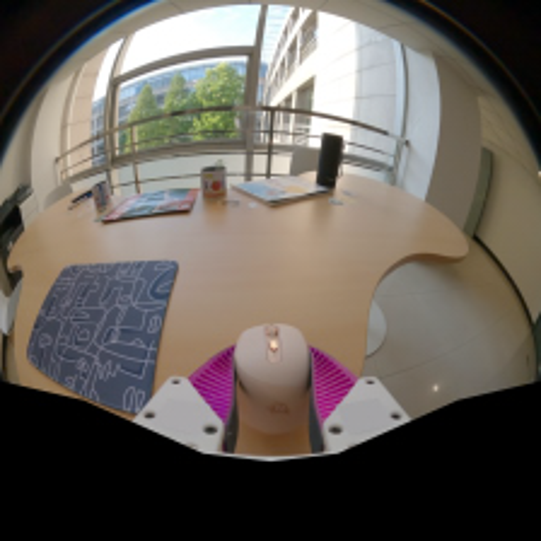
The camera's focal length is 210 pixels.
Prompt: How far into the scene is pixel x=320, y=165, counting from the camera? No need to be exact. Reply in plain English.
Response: Depth: 28 in.

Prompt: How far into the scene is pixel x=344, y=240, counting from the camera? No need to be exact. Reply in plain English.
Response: Depth: 17 in.

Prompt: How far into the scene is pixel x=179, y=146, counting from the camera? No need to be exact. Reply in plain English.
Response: Depth: 63 in.

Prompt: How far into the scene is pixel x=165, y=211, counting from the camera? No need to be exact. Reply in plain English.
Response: Depth: 19 in.

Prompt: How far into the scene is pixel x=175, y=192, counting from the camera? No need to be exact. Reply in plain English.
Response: Depth: 23 in.

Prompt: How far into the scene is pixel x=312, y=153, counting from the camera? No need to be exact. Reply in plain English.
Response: Depth: 53 in.

